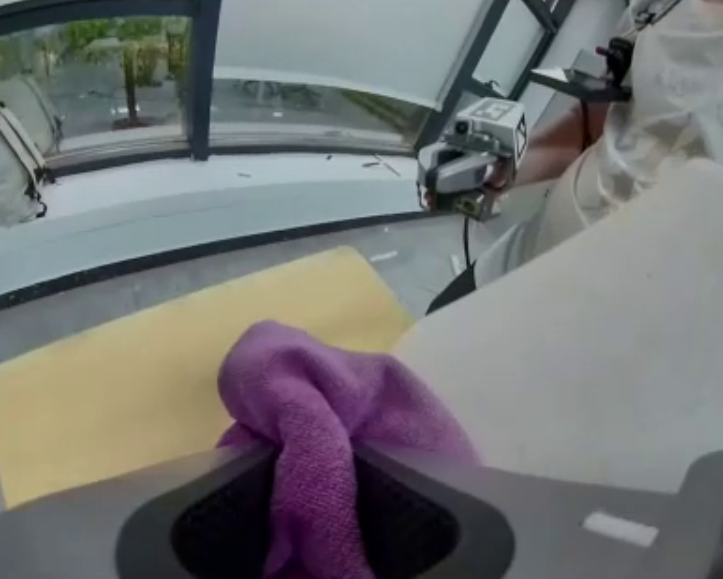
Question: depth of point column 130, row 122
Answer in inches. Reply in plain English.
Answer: 36.4 inches, roughly.

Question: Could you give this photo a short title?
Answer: Robot Gripper at Work by the Windows

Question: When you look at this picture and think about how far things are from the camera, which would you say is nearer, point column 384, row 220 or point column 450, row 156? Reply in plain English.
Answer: Point column 450, row 156, it seems.

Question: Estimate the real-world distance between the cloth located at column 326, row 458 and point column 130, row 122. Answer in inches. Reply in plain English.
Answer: ~61.8 inches

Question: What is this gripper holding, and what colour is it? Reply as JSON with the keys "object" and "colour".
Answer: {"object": "cloth", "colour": "purple"}

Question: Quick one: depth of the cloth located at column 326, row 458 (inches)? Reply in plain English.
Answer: The depth is 3.2 inches.

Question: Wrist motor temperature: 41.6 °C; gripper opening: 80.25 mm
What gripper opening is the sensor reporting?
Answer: The sensor reports a gripper opening of 80.25 mm.

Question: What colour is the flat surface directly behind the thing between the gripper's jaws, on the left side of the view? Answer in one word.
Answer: Yellow

